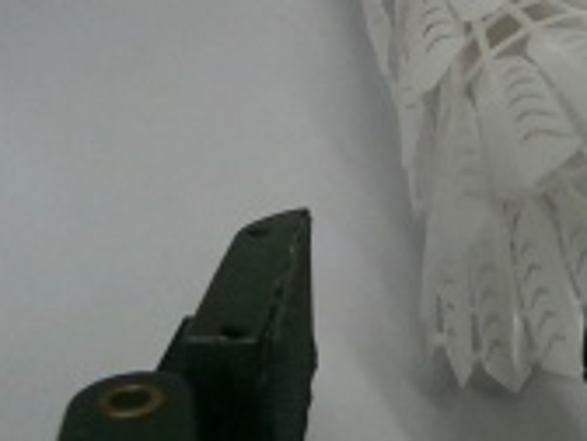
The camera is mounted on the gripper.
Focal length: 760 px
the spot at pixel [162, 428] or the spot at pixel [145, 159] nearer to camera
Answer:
The spot at pixel [162, 428] is closer.
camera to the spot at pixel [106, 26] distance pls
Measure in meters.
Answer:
About 0.181 m from the camera.
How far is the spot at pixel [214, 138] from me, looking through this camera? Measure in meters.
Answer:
It's roughly 0.159 m from the lens.
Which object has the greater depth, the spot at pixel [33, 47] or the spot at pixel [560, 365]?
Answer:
The spot at pixel [33, 47] is farther.
